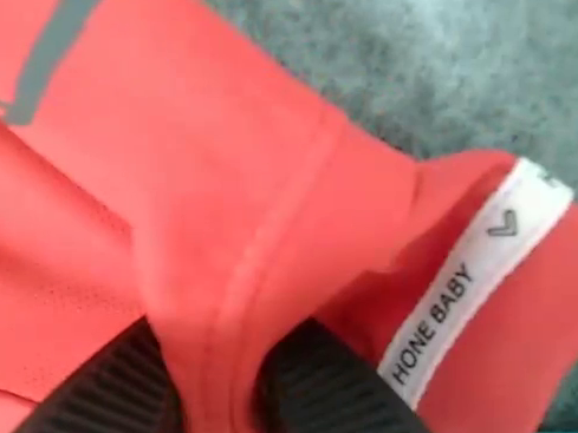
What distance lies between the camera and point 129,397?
9.0 centimetres

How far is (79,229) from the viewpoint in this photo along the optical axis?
118 millimetres

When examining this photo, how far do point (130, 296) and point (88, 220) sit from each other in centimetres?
2.0

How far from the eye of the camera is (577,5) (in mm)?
101

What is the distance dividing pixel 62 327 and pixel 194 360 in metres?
0.044

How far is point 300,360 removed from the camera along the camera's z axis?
0.334 feet

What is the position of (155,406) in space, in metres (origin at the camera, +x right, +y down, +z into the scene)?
(-0.023, 0.032, 0.090)

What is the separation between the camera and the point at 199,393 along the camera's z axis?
0.102 meters

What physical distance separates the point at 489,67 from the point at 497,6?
1.1 cm

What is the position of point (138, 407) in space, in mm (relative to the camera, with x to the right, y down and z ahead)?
(-25, 32, 89)

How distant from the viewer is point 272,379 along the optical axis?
0.099m

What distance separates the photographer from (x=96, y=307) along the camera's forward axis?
0.405 feet

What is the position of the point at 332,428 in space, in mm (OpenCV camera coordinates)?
(7, 34, 86)

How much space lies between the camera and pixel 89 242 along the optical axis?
119 mm

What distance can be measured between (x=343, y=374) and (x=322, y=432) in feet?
0.047

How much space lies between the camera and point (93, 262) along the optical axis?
12.0 centimetres

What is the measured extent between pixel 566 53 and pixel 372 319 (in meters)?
0.065
